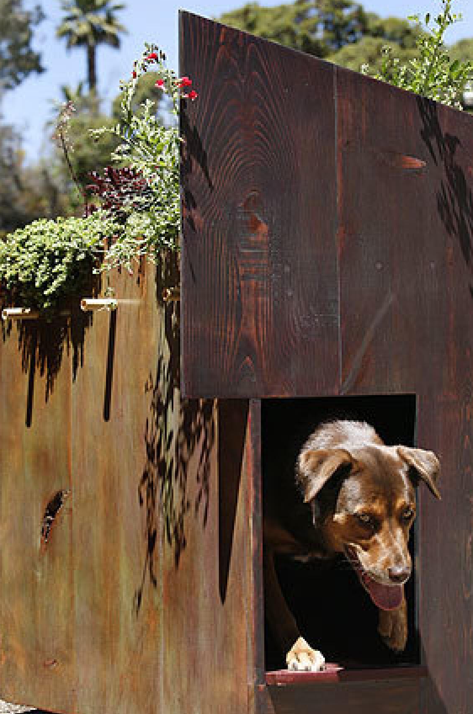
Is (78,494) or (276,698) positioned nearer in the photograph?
(276,698)

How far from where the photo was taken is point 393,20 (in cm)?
3679

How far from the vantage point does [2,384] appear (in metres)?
6.18

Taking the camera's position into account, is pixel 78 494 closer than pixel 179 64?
No

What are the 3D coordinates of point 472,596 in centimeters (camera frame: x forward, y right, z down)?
(503, 96, 98)

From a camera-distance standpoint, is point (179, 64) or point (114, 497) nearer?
point (179, 64)

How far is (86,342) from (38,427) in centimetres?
58

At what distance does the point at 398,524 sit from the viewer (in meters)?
4.46

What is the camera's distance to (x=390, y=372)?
4878mm

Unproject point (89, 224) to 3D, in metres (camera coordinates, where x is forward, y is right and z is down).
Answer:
(5.64, -0.67, -0.60)

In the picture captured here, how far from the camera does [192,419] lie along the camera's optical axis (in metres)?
4.92

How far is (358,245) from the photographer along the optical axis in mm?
4801

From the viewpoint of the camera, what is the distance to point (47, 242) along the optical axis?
562 centimetres

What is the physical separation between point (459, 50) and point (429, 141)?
27.6 meters

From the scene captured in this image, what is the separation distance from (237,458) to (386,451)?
56 cm

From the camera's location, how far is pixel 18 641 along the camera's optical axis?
19.6 feet

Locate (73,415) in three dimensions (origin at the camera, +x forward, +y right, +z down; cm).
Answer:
(563, -74, 27)

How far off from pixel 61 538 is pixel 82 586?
0.27m

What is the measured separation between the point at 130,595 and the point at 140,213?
1.64 metres

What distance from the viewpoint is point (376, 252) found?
485 centimetres

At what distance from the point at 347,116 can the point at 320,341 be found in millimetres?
877
